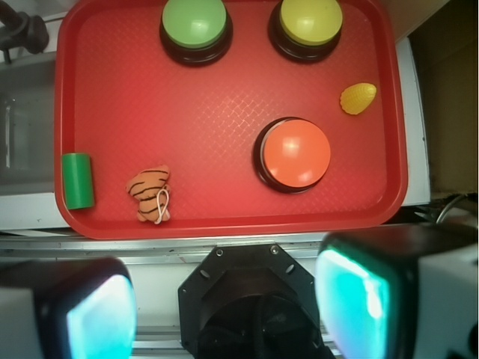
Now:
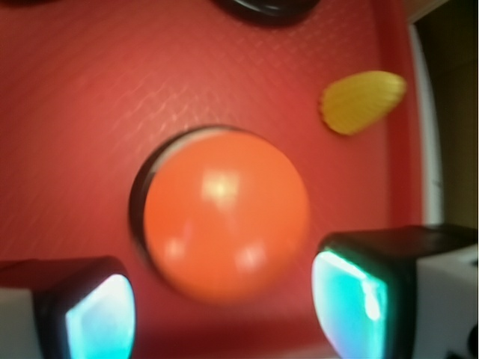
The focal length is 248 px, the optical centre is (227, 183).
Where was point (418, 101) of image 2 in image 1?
[399, 91]
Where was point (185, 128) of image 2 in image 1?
[273, 119]
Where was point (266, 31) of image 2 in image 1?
[309, 65]
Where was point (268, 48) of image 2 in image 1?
[310, 75]
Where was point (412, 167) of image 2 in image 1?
[396, 129]
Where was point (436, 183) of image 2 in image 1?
[422, 138]
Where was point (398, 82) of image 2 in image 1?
[373, 88]
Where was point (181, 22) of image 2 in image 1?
[267, 69]
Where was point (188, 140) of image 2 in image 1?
[278, 125]
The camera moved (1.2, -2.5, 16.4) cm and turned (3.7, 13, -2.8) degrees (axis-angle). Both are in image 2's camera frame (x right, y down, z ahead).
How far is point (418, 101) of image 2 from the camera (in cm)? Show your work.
Same point in image 1: (399, 91)
Lens distortion: too large to triangulate
Estimated depth: about 15.2 cm
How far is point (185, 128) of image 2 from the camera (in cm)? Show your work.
Same point in image 1: (273, 119)
Lens distortion: small
Corrected for the turn = (273, 119) rotated by (-3.7, -13, 2.8) degrees = (219, 138)
Shift in x = 219 - 185 = 34 px
Pixels from centre = 219 - 227 = -8 px
Depth = (focal length * move right - pixels from centre * move ahead) / shift = (248 * 1.2 - (-8) * 16.4) / 34 = (297.6 - (-131.2)) / 34 = 428.8 / 34 = 12.6 cm
